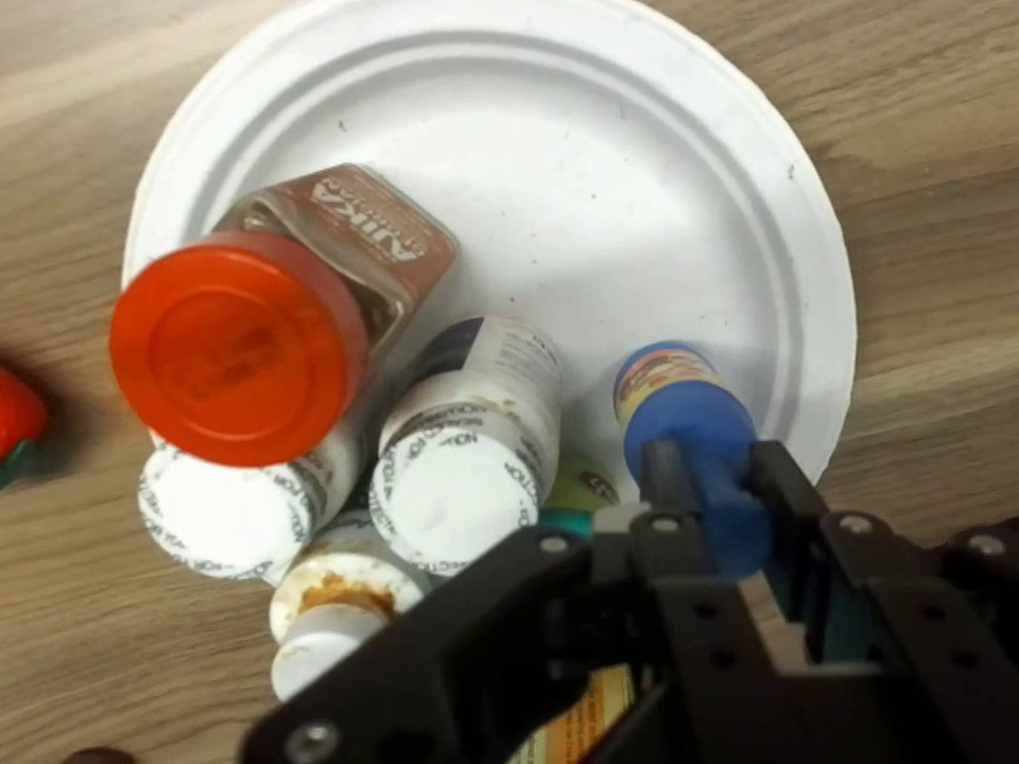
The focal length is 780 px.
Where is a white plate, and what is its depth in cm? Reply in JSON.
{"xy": [555, 118], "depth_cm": 22.5}
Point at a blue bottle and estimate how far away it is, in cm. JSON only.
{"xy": [678, 406], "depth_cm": 18.3}
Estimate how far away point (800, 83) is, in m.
0.22
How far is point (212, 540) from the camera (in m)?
0.18
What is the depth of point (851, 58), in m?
0.22
